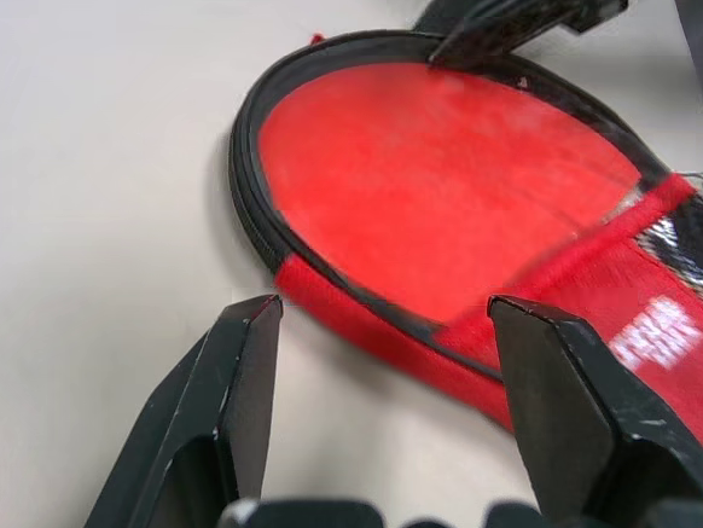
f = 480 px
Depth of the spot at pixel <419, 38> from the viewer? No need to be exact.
~23 cm

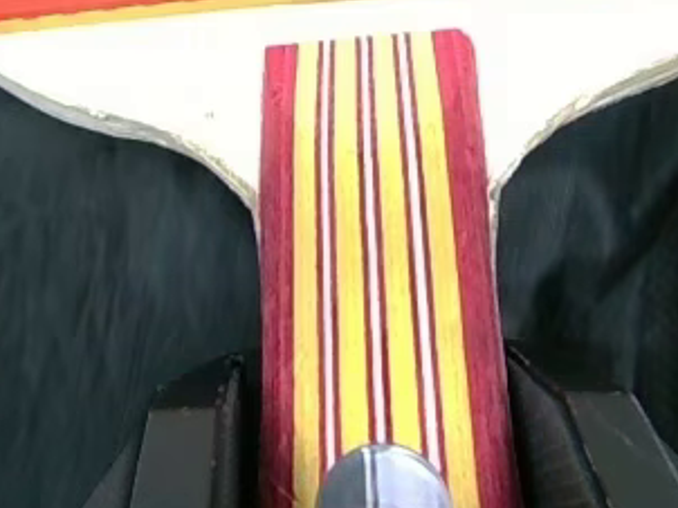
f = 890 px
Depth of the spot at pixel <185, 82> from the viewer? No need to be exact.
~12 cm

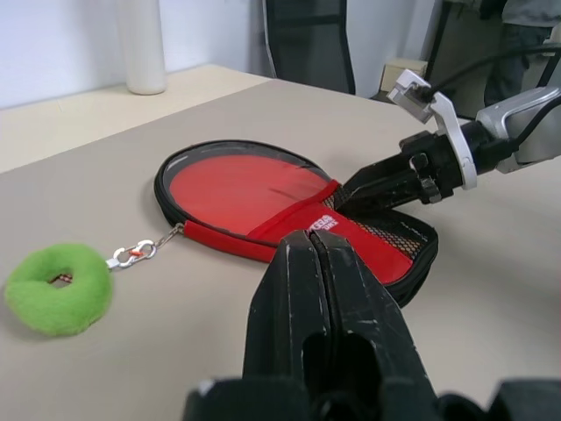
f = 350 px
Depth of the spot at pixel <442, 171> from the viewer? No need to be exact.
~28 cm

